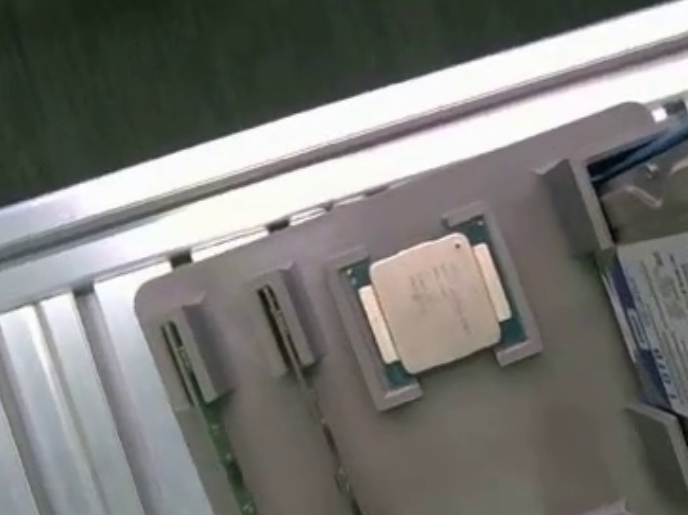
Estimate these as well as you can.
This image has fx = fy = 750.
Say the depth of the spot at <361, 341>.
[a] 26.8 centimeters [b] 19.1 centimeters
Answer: a
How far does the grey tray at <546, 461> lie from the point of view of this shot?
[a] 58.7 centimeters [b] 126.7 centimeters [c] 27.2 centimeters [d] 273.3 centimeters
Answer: c
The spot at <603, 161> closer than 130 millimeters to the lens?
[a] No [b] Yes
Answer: a
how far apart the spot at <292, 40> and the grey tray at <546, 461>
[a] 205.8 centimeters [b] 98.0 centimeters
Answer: b
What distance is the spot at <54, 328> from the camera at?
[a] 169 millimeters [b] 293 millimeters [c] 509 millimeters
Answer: b
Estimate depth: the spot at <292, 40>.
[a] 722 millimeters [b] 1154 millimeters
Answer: b
